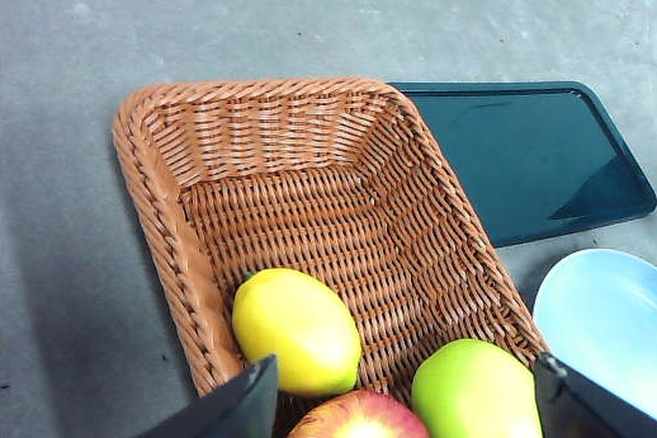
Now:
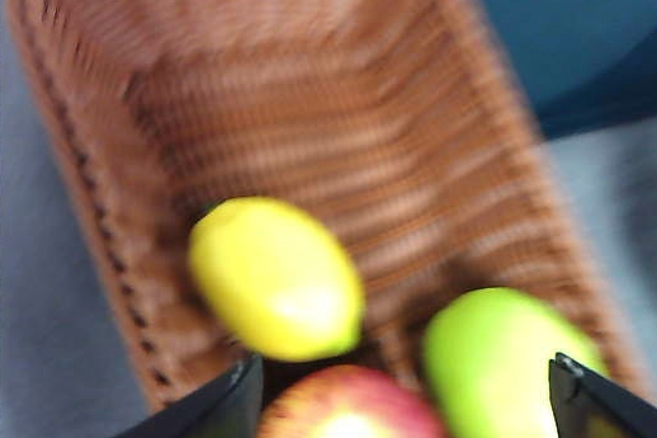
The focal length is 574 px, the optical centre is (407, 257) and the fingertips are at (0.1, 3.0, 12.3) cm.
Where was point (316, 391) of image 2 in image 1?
[338, 402]
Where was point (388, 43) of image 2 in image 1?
[376, 169]
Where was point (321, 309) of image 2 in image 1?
[334, 348]
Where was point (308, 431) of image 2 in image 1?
[334, 429]
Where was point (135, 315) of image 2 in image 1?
[200, 344]
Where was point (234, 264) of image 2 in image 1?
[270, 313]
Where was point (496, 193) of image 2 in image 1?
[466, 271]
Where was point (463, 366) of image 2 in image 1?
[447, 391]
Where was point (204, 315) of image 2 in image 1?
[241, 359]
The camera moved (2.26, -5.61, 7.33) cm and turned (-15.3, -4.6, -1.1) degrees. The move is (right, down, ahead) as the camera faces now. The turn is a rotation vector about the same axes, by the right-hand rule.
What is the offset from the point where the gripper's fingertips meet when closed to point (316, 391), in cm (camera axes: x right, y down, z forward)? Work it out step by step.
Same point in image 1: (338, 402)
Lens distortion: small
Corrected for the turn = (338, 402) rotated by (15.3, 4.6, 1.1) degrees = (385, 244)
Shift in y = 244 - 391 = -147 px
Pixels from centre = 244 - 257 = -13 px
Depth = (focal length · move down - pixels from centre · move ahead) / shift = (574 · (-5.61) - (-13) · 7.33) / (-147) = (-3220.14 - (-95.29)) / (-147) = -3124.85 / (-147) = 21.3 cm
Right of the camera = (x - centre x) · depth / focal length = (316 - 407) · 21.3 / 574 = -3.4 cm
Down from the camera = (y - centre y) · depth / focal length = (391 - 257) · 21.3 / 574 = 5.0 cm
From the fingertips = (right, down, depth) - fingertips = (-3.4, 5.0, 21.3) - (0.1, 3.0, 12.3) = (-3.5, 2.0, 9.0) cm
Between the fingers? no
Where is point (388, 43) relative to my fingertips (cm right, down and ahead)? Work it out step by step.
Same point in image 1: (376, 169)
Lens distortion: small
Corrected for the turn = (376, 169) rotated by (15.3, 4.6, 1.1) degrees = (425, 1)
Shift in y = 1 - 43 = -42 px
Pixels from centre = 1 - 257 = -256 px
Depth = (focal length · move down - pixels from centre · move ahead) / shift = (574 · (-5.61) - (-256) · 7.33) / (-42) = (-3220.14 - (-1876.48)) / (-42) = -1343.66 / (-42) = 32.0 cm
Right of the camera = (x - centre x) · depth / focal length = (388 - 407) · 32.0 / 574 = -1.1 cm
Down from the camera = (y - centre y) · depth / focal length = (43 - 257) · 32.0 / 574 = -11.9 cm
From the fingertips = (right, down, depth) - fingertips = (-1.1, -11.9, 32.0) - (0.1, 3.0, 12.3) = (-1.2, -14.9, 19.7) cm
Between the fingers? no
